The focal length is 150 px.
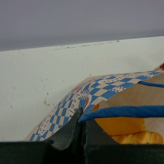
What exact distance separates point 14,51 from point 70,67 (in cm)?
20.9

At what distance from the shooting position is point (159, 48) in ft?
2.242

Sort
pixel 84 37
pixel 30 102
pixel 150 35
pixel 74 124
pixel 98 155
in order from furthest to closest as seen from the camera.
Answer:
1. pixel 150 35
2. pixel 84 37
3. pixel 30 102
4. pixel 74 124
5. pixel 98 155

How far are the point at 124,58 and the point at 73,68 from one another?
222mm

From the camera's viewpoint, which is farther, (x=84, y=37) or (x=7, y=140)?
(x=84, y=37)

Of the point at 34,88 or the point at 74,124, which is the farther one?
the point at 34,88

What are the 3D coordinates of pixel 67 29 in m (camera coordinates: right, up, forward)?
(-0.056, 0.203, 0.590)

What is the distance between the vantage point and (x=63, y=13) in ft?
1.738

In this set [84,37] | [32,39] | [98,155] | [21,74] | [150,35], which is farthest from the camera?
[150,35]

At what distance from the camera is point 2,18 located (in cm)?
49.2

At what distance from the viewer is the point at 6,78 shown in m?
0.495

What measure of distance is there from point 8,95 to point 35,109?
9.4cm

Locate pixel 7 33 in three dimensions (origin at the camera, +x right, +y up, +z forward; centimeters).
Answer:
(-25.5, 16.7, 54.1)

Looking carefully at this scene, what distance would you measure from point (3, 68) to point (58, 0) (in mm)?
285

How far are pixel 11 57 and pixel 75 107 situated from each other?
0.460 metres

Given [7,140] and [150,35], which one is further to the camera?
[150,35]

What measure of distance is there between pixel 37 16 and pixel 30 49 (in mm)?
122

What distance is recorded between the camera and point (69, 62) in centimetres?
56.2

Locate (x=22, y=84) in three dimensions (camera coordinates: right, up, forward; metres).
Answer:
(-0.187, -0.007, 0.490)

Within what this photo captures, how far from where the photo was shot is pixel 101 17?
0.588 metres

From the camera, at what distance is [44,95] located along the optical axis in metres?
0.477

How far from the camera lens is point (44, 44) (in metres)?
0.618

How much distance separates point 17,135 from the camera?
0.404 metres
